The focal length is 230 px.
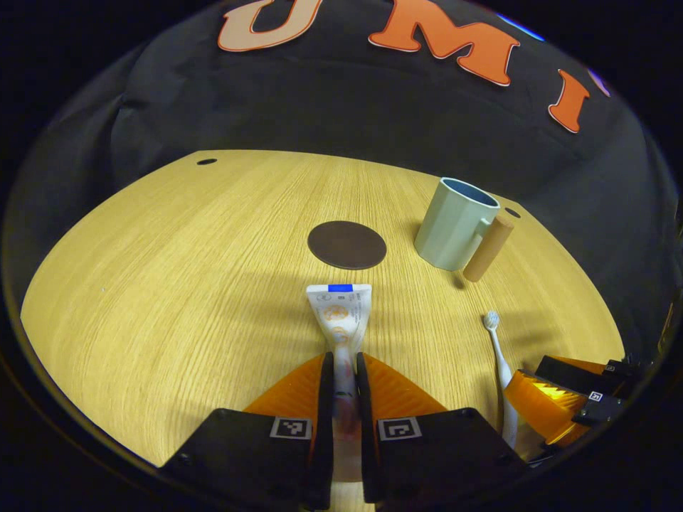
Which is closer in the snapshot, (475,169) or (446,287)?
(446,287)

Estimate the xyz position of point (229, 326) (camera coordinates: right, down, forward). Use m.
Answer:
(-0.096, 0.067, 0.169)

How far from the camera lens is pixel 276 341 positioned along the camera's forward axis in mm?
167

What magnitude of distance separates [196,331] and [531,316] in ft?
1.253

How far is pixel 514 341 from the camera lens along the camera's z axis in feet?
0.605

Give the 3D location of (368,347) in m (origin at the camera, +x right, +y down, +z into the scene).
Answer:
(0.022, 0.087, 0.176)

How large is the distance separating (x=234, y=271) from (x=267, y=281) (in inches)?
1.55

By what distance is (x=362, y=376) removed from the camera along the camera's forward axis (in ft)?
0.341

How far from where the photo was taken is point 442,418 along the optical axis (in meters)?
0.056

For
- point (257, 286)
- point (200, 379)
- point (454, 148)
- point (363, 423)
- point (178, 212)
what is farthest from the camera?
point (454, 148)

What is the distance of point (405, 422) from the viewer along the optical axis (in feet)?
0.191

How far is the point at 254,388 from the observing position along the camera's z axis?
0.131 metres

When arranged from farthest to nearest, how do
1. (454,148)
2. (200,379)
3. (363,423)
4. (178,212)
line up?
1. (454,148)
2. (178,212)
3. (200,379)
4. (363,423)

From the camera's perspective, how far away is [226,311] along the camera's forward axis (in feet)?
0.588

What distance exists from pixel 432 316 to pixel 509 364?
0.111m

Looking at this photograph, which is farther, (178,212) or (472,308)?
(178,212)

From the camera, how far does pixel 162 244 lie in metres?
0.228

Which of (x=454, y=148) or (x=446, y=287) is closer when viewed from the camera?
(x=446, y=287)

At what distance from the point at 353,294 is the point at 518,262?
0.328 m

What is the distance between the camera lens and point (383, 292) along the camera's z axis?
8.94 inches

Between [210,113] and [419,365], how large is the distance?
0.689m

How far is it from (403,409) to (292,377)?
59 millimetres

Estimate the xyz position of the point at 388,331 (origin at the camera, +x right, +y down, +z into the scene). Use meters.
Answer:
(0.043, 0.077, 0.192)
